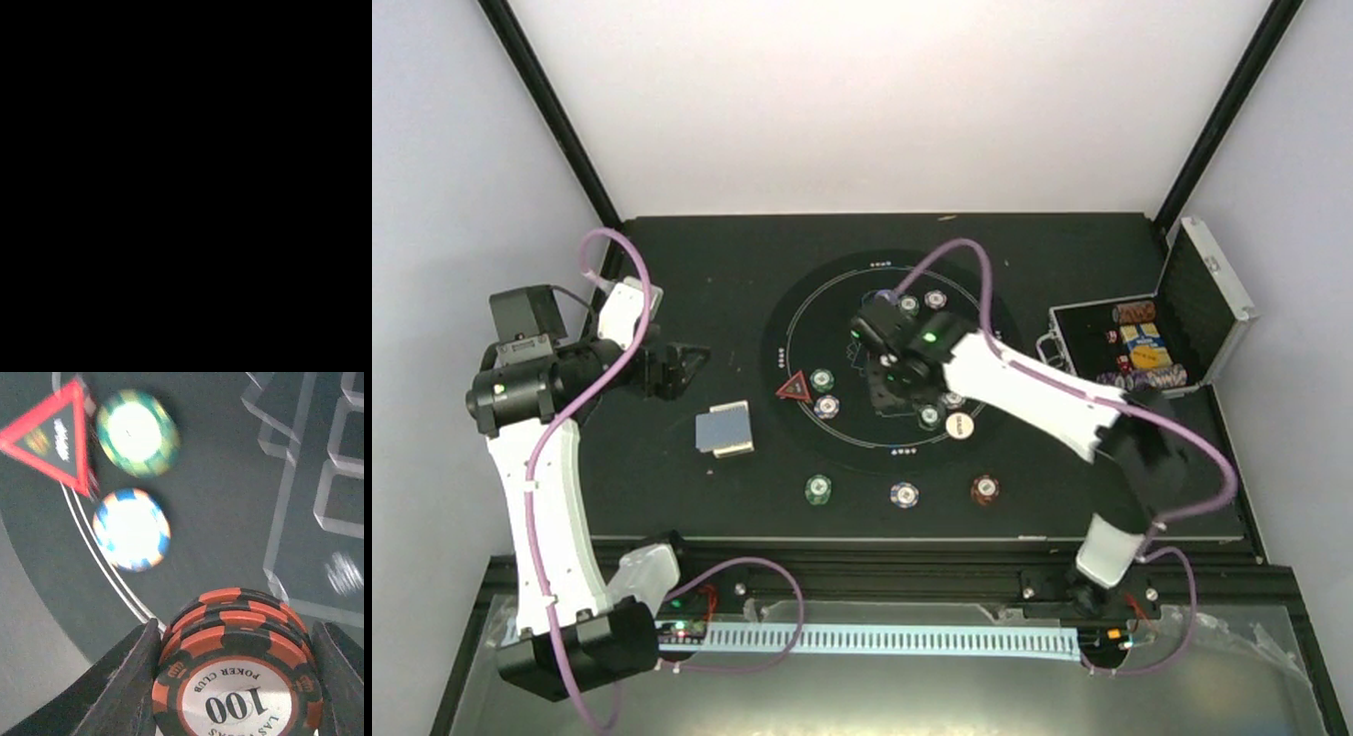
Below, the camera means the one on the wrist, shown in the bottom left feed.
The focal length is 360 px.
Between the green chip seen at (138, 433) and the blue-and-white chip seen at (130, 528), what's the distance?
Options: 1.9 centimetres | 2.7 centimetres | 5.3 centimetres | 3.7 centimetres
5.3 centimetres
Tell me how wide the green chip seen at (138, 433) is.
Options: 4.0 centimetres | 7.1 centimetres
4.0 centimetres
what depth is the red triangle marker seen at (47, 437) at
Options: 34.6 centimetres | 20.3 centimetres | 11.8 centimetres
20.3 centimetres
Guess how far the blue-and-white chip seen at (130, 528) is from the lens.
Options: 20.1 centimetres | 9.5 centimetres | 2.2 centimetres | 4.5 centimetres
20.1 centimetres
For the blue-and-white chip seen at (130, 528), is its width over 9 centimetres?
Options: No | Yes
No
